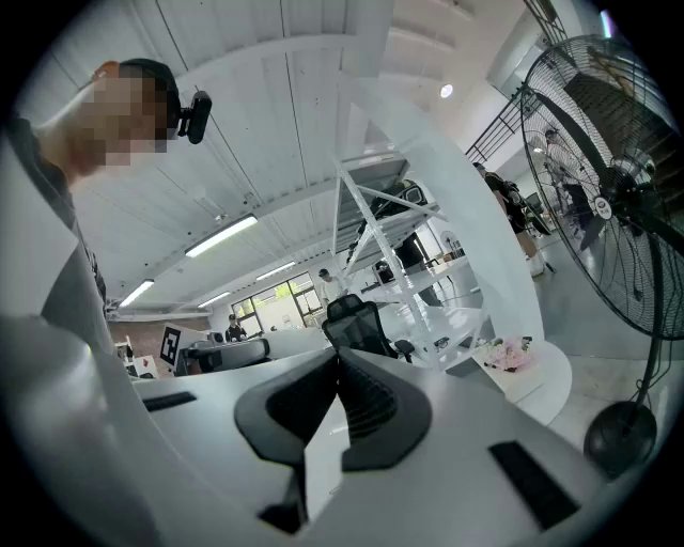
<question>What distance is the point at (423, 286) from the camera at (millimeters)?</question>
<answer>It's 797 millimeters away.</answer>
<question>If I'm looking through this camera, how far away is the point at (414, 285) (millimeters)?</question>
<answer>Approximately 861 millimeters.</answer>
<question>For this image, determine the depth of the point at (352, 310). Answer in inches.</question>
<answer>Estimated at 55.2 inches.</answer>
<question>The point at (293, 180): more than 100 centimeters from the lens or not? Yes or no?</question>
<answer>Yes.</answer>
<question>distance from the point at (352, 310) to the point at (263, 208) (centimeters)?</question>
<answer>About 208.4 centimeters.</answer>
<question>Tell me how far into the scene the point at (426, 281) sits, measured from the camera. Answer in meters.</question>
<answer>Estimated at 0.818 meters.</answer>
